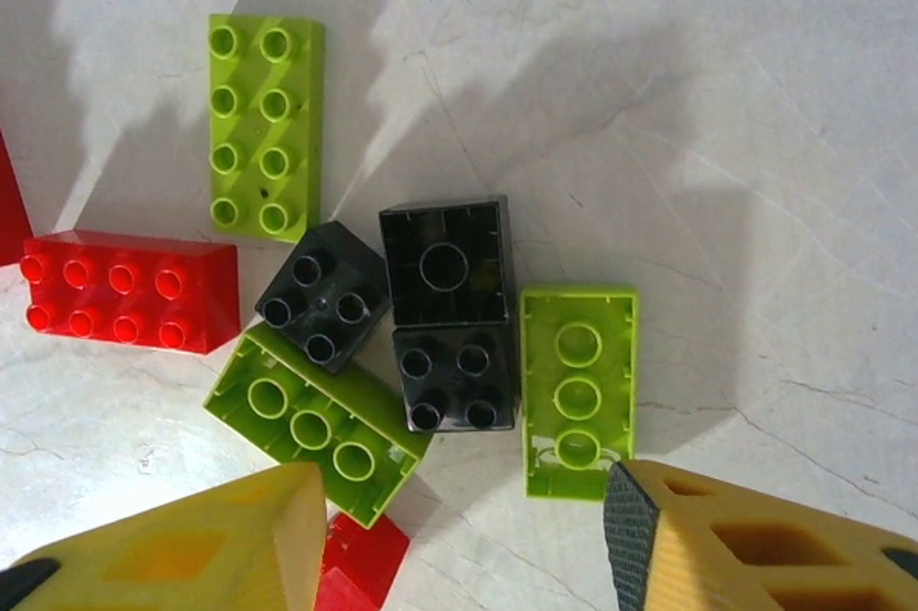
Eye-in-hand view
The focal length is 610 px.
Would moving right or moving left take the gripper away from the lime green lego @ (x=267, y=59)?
right

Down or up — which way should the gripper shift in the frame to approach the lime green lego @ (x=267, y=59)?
up

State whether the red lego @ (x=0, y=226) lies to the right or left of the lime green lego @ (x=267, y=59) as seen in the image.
left

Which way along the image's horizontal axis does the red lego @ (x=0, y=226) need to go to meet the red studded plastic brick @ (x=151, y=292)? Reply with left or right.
right

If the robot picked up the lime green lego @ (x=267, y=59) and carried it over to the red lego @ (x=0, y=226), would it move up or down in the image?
down

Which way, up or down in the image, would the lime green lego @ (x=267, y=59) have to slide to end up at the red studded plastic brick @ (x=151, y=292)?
down

